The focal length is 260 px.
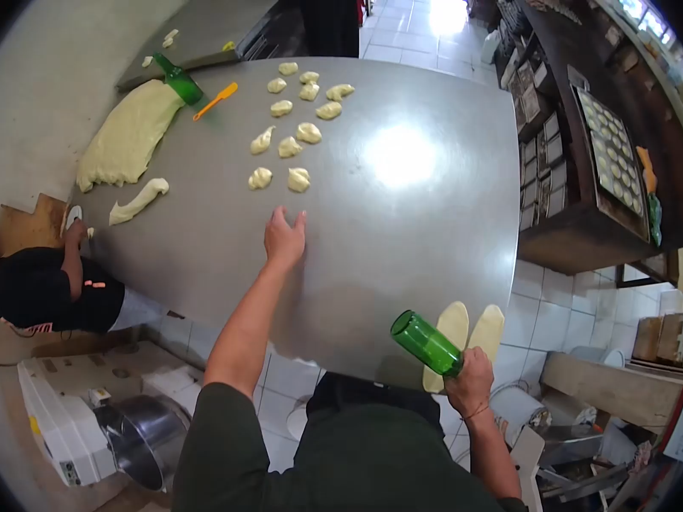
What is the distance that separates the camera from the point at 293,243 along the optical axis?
1.603 ft

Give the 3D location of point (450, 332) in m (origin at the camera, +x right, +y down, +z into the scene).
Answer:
(0.236, 0.166, 0.517)

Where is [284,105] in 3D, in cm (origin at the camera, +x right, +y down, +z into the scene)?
(-16.4, -43.6, 65.7)

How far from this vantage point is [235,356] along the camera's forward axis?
1.172 feet

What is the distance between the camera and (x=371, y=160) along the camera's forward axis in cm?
60.7

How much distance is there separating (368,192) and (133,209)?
76.9 centimetres

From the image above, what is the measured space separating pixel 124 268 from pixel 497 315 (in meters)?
1.21

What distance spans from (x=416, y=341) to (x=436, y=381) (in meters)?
0.19

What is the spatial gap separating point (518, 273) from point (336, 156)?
1.34 metres

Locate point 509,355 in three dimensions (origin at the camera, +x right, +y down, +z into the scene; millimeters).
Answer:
(998, 585, 1237)

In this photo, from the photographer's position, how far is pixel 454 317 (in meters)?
0.52

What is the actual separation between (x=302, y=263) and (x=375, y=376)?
0.31 metres

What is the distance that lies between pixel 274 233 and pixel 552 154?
4.234 feet

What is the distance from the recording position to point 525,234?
1.11 m

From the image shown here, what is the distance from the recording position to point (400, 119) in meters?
0.62

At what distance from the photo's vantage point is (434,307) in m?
0.54

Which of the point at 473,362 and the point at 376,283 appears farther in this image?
the point at 376,283

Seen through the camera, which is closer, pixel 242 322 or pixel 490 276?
pixel 242 322

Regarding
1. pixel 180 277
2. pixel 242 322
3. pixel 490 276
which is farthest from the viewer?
pixel 180 277

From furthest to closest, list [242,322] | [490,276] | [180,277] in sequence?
[180,277], [490,276], [242,322]

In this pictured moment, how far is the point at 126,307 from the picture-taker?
0.82 meters

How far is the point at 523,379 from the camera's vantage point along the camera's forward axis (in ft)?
3.74
